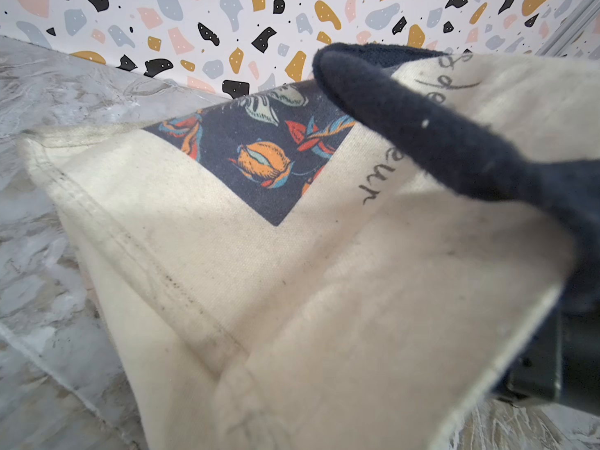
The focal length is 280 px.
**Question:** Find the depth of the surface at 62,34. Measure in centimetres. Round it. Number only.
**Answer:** 40

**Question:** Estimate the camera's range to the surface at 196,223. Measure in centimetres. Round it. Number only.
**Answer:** 13

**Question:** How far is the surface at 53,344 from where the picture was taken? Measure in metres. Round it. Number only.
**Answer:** 0.17

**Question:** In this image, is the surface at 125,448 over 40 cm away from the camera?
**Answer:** No.

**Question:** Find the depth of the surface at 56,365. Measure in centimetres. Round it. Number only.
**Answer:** 17

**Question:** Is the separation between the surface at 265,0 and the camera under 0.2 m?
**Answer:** No.

